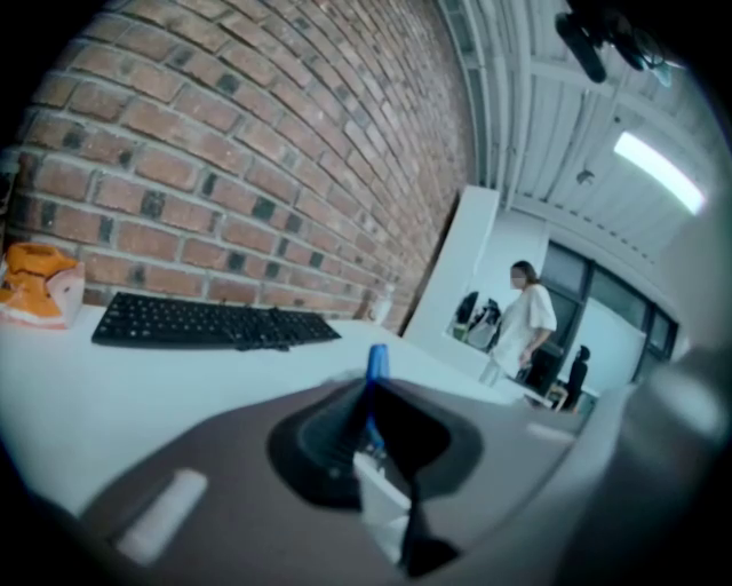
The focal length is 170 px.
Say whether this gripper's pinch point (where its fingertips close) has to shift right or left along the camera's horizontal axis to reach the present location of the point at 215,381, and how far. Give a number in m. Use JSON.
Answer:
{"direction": "left", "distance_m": 0.190}

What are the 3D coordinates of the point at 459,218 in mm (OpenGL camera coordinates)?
(677, 557, -1125)

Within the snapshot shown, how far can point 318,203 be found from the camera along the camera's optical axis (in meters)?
0.382

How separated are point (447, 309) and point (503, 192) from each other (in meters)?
1.842

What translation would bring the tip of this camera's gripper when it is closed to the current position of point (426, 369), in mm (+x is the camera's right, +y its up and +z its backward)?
(168, -175, -369)

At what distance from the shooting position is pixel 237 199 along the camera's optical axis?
9.66 inches

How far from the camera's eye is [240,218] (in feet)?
0.868

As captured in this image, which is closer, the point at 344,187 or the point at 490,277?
the point at 344,187

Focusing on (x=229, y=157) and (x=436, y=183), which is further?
(x=436, y=183)

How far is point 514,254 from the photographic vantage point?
5.914ft

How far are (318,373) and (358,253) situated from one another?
1.346 feet

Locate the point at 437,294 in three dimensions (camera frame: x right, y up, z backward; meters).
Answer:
(0.493, -0.009, -1.161)

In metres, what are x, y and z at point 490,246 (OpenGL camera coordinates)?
(1.608, 0.614, -1.941)

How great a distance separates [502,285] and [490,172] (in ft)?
4.354

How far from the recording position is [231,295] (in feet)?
1.000

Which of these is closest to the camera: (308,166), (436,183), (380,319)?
(308,166)

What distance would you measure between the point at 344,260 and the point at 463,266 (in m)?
0.922

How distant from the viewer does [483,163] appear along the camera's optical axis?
54.34 inches

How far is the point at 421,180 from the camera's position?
696 millimetres

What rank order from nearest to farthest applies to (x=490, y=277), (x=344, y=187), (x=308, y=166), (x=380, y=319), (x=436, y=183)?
(x=308, y=166) → (x=344, y=187) → (x=380, y=319) → (x=436, y=183) → (x=490, y=277)

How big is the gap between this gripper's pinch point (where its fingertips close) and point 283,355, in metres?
0.231

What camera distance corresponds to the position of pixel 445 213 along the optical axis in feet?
3.690

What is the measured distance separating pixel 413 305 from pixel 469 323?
1.460ft

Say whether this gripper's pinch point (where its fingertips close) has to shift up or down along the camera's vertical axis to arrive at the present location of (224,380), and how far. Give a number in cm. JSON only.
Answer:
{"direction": "down", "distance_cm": 5.4}

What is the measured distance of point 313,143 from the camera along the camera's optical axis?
29.9 cm

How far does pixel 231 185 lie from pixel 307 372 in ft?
1.146

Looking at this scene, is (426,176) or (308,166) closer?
(308,166)
